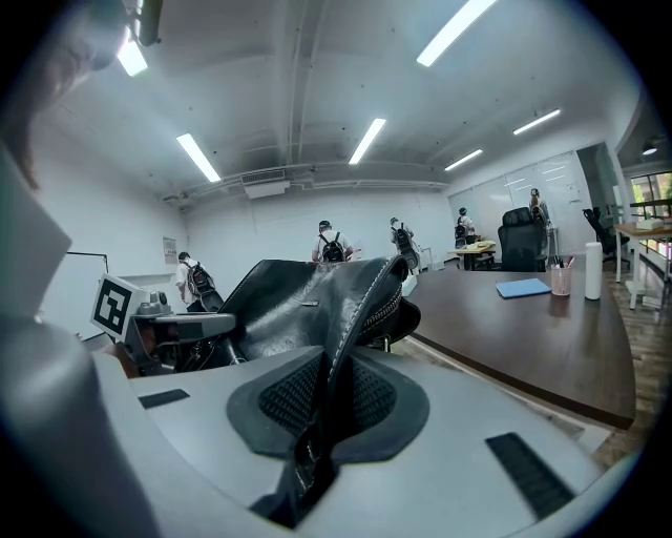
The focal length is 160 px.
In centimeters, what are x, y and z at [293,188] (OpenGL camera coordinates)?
(-105.2, 203.1, -384.2)

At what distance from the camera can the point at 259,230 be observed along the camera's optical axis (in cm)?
363.4

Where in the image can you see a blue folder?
(523,288)

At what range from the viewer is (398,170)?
4.287m

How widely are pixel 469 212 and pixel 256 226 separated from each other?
257.59 inches

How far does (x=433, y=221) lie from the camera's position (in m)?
4.839

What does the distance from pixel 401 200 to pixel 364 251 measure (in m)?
2.180

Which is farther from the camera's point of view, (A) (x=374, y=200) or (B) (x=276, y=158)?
(A) (x=374, y=200)

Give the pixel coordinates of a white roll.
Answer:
(594, 270)

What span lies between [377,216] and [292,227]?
94.87 inches

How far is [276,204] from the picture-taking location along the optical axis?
3736 mm

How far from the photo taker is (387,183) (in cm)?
412.7

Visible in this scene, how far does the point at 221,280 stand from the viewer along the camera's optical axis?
336.1 centimetres

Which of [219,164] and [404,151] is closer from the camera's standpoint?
[219,164]

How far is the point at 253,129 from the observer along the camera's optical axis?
2.060m

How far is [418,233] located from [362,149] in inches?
129.40

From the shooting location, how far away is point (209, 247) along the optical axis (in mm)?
3301

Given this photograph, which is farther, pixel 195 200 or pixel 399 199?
pixel 399 199

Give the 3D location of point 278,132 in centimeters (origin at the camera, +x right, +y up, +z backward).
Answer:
(-100.4, 243.8, -231.2)
